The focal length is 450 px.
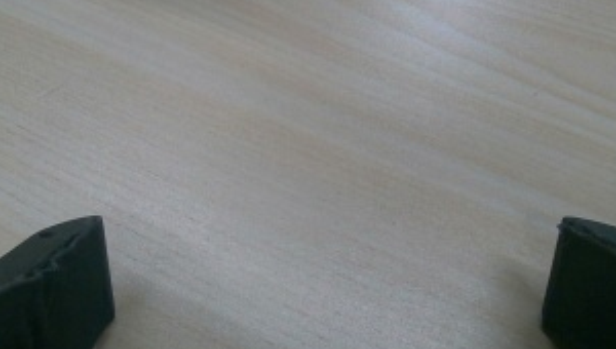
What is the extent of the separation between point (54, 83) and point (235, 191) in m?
0.064

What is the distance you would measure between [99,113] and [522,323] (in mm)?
117

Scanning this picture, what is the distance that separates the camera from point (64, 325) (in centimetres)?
6.6

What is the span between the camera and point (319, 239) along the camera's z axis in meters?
0.105

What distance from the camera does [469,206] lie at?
4.39 inches

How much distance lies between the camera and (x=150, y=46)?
0.437ft

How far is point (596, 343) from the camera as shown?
0.241ft

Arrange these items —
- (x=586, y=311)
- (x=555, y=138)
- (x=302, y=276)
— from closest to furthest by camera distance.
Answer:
(x=586, y=311), (x=302, y=276), (x=555, y=138)

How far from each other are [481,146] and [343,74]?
42 mm

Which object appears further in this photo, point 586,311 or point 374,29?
point 374,29

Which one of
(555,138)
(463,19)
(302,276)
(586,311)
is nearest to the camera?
(586,311)

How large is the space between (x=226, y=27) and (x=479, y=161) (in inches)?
3.27

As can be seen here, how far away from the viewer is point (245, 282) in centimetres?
9.9

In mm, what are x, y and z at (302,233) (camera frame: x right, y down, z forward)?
(-1, 14, 106)

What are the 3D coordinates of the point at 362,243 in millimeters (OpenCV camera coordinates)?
(13, 16, 105)

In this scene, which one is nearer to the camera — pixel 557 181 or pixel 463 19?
pixel 557 181

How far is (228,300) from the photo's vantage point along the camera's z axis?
97 mm

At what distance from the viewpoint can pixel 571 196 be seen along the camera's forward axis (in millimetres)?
114

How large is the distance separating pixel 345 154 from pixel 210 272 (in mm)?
45

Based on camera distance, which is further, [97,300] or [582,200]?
[582,200]

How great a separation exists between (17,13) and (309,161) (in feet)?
0.346

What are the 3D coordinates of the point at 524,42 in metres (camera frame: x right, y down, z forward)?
(0.065, -0.040, 0.140)

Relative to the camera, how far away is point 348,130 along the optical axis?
0.396 ft
